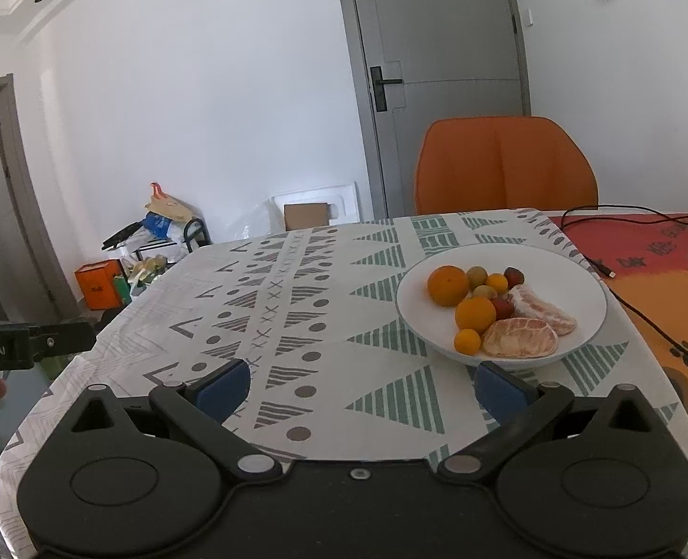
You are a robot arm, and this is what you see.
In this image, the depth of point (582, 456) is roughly 5 centimeters.
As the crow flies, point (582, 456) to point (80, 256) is 307 centimeters.
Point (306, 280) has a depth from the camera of 46 centimeters.
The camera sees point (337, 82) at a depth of 156 centimeters.
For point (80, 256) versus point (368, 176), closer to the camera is point (368, 176).
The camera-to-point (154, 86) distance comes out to 162 centimeters.
